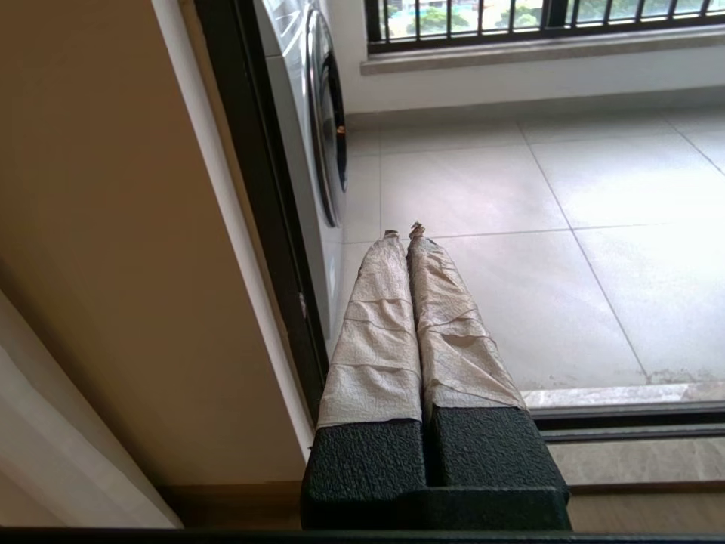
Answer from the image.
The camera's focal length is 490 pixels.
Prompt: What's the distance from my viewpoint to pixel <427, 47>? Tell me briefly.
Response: Roughly 2.07 metres from the viewpoint.

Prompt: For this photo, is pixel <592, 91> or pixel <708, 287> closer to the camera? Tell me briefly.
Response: The closer one is pixel <708, 287>.

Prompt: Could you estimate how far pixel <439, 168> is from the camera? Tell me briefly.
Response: Close to 1.75 metres.

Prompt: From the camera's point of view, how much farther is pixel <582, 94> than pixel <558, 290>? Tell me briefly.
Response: Pixel <582, 94> is farther by 0.76 metres.

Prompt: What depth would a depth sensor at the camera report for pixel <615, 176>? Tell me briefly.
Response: About 1.63 metres.

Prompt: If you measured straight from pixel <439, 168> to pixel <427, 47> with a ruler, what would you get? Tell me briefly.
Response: 0.65 metres or so.

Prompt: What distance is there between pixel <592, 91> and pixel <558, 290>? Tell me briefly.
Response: They're about 1.19 metres apart.

